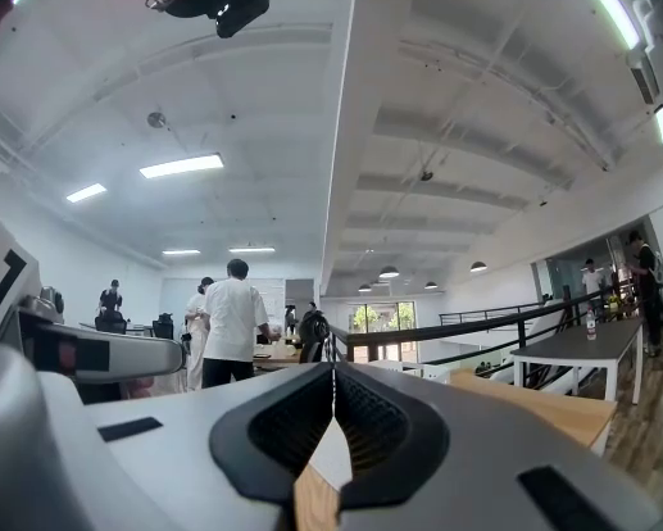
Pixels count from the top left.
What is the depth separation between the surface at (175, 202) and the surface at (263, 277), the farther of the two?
196 centimeters
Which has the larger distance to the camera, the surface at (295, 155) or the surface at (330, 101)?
the surface at (295, 155)
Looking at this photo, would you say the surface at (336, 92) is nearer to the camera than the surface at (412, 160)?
yes
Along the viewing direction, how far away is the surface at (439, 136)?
246 centimeters
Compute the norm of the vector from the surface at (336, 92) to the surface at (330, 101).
15 centimeters
